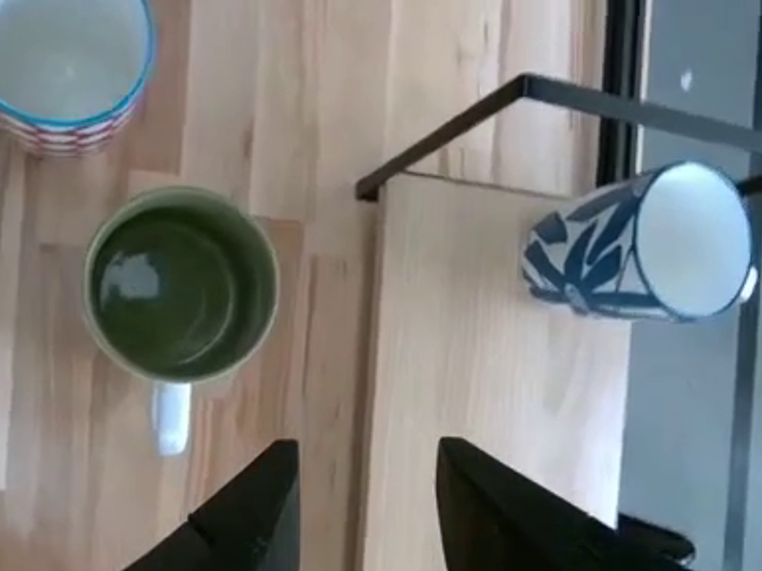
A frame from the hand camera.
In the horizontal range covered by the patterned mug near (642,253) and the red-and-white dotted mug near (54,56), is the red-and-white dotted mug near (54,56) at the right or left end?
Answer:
left
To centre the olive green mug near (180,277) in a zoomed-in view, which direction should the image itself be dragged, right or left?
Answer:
right
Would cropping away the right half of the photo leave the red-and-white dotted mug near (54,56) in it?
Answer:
yes
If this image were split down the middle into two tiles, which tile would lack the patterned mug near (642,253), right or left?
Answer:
left
